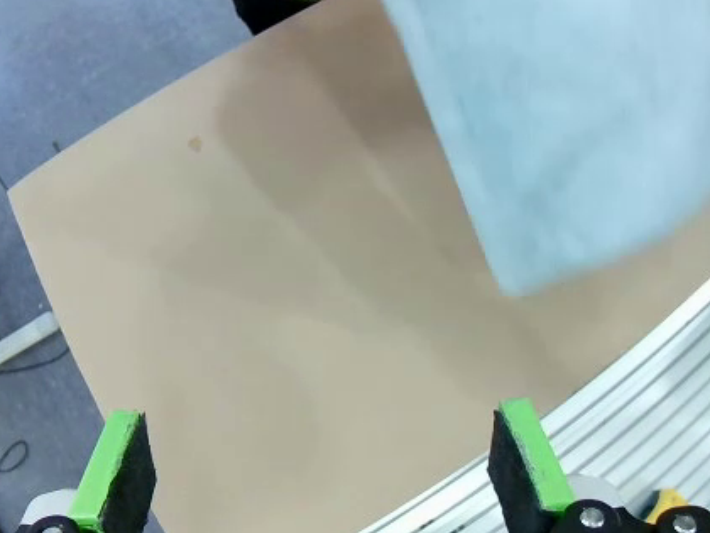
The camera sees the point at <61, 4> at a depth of 1.89 meters.
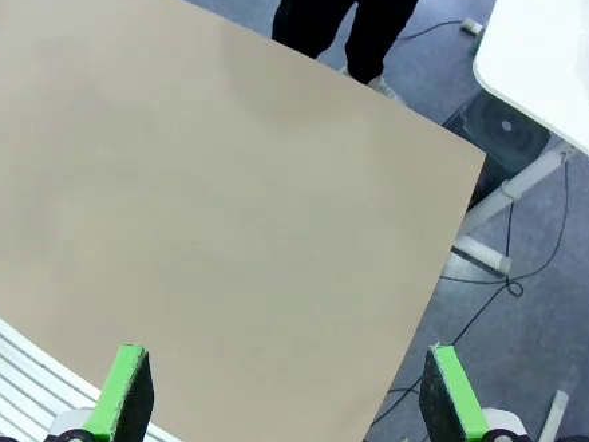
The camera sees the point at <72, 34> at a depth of 0.74 meters.
